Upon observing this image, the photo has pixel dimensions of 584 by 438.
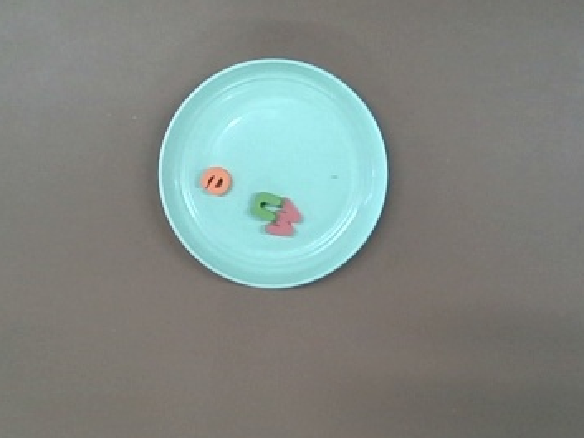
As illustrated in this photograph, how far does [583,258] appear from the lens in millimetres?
594

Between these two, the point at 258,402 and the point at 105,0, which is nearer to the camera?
the point at 105,0

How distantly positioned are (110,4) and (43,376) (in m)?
0.353

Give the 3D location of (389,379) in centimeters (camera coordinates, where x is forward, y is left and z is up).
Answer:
(60.5, -9.2, -15.2)

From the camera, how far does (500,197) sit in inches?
23.08

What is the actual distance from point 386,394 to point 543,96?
307mm

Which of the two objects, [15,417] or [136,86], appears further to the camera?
[15,417]

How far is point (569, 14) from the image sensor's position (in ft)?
1.863

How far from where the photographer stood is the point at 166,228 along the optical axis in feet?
1.924

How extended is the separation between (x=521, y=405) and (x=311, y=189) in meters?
0.288

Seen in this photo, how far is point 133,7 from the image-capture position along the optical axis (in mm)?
562

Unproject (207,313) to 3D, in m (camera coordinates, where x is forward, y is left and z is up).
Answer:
(0.597, 0.079, -0.089)

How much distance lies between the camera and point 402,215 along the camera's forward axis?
58.7 cm

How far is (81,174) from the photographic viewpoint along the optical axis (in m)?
0.579

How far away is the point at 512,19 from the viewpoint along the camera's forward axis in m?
0.568

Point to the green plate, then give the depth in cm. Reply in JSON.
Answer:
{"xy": [296, 116], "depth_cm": 56.9}

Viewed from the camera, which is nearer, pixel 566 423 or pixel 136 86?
pixel 136 86

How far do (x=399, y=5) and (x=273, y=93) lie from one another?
13.3cm
